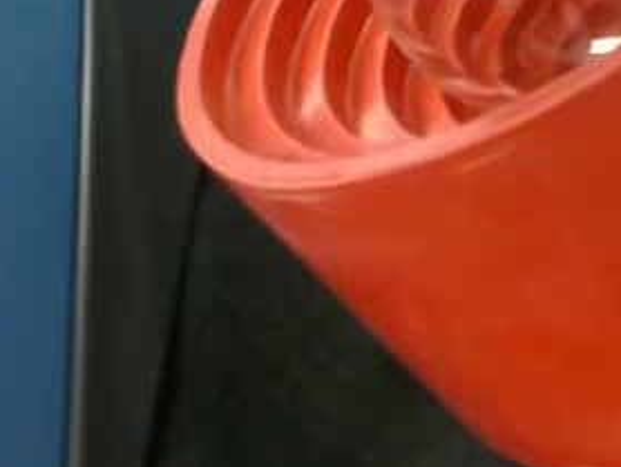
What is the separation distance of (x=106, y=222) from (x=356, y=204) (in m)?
0.081

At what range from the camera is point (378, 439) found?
0.167 m

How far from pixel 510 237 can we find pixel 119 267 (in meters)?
0.089

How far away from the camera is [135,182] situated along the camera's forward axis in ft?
0.685

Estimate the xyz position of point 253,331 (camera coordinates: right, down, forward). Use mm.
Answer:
(-8, 14, 201)

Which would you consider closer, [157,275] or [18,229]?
[18,229]

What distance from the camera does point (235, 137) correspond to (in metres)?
0.143

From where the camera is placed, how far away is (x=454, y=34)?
0.474 feet

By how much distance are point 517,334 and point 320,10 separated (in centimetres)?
5.9

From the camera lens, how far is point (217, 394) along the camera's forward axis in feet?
0.643

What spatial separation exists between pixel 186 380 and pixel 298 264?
24 millimetres

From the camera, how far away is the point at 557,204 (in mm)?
110

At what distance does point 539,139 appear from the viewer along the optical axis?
106mm

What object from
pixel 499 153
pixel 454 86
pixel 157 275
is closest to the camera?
pixel 499 153

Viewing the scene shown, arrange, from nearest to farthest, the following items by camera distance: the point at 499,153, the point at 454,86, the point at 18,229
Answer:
1. the point at 499,153
2. the point at 454,86
3. the point at 18,229

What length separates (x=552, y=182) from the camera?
0.357 feet

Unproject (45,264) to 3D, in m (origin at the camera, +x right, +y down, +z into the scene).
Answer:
(-0.033, 0.004, 0.174)

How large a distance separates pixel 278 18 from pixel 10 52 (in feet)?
0.148

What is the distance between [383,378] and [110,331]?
3.7 cm

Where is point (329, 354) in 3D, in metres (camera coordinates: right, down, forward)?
(0.003, 0.016, 0.185)

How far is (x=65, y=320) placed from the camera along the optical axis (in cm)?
17.2

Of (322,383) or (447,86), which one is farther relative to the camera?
(322,383)
